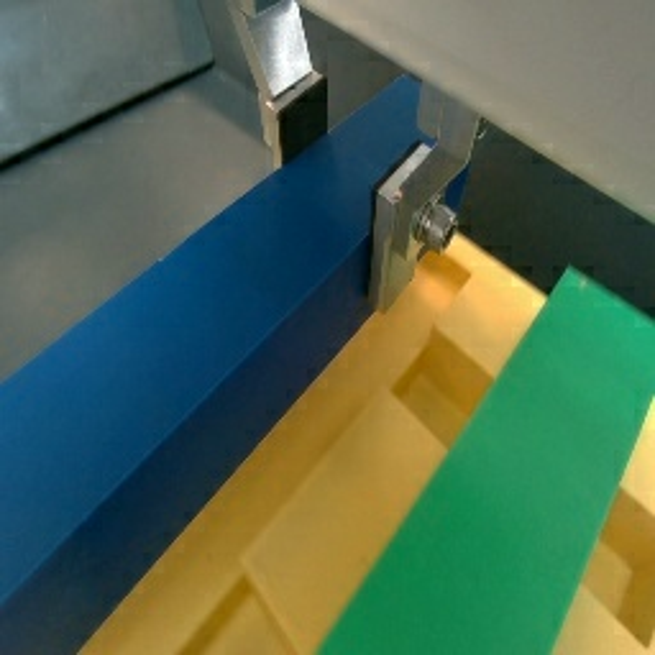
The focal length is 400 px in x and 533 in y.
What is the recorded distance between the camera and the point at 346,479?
135 mm

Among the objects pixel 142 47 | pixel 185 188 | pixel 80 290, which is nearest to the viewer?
pixel 80 290

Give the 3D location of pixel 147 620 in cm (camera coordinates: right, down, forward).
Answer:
(-5.3, 6.7, 12.0)

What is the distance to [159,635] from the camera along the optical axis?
11.9 cm

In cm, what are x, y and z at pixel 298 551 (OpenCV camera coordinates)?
(-0.7, 5.2, 12.3)

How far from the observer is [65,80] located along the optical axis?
0.339 m

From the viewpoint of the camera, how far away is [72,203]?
295 millimetres

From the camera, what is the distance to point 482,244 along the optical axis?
10.39 inches

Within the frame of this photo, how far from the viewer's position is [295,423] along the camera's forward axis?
0.504ft

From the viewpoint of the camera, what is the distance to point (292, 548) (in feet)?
0.406

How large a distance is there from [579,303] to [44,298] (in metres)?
0.285

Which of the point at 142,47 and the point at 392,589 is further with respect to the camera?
the point at 142,47

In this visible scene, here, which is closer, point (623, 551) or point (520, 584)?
point (520, 584)

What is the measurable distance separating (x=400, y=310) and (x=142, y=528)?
127mm

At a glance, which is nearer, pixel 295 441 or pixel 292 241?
pixel 292 241

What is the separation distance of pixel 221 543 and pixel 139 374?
6.0 centimetres

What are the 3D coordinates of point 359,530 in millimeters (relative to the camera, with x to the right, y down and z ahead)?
(12, 49, 126)

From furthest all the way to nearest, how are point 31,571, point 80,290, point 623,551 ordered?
1. point 80,290
2. point 623,551
3. point 31,571

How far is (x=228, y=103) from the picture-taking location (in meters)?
0.373

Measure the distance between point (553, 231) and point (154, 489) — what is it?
0.769 ft

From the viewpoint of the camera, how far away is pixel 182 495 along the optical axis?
0.106 meters

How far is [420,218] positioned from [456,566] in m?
0.067
